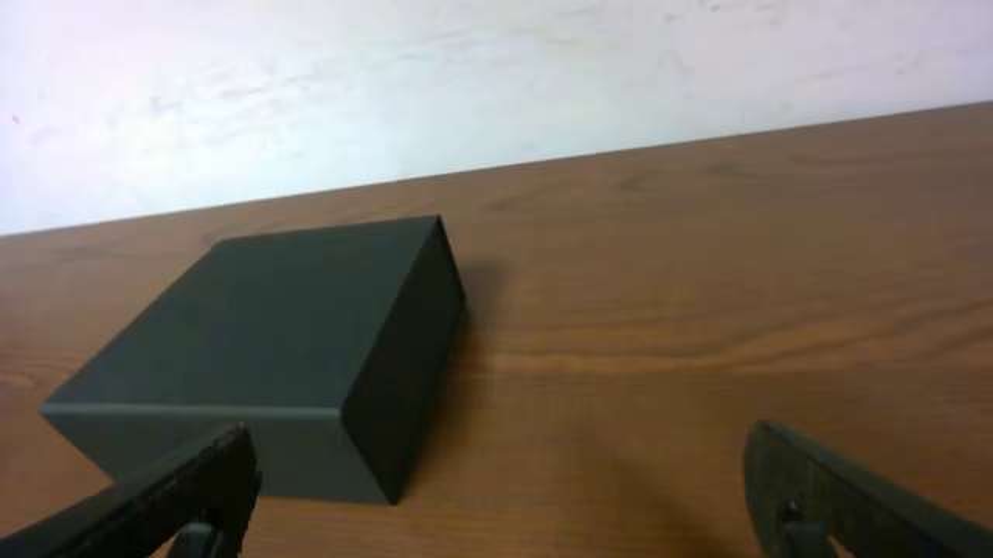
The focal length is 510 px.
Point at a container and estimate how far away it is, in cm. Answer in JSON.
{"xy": [280, 341], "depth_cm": 28.8}
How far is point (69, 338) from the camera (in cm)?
51.4
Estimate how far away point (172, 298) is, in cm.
35.8
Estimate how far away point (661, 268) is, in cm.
39.6
